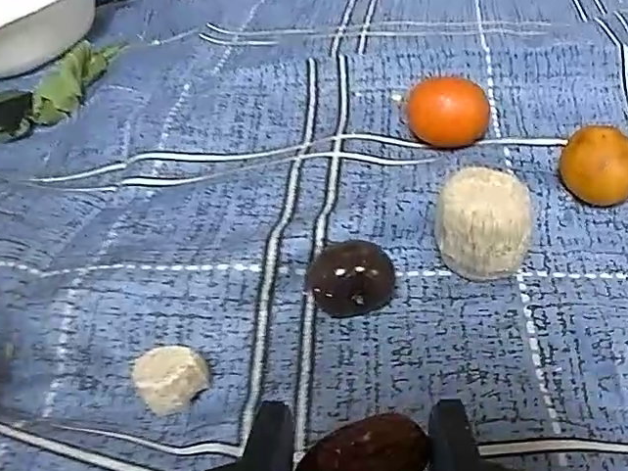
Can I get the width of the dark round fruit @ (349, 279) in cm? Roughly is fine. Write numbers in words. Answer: three centimetres
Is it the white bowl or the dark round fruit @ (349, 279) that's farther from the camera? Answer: the white bowl
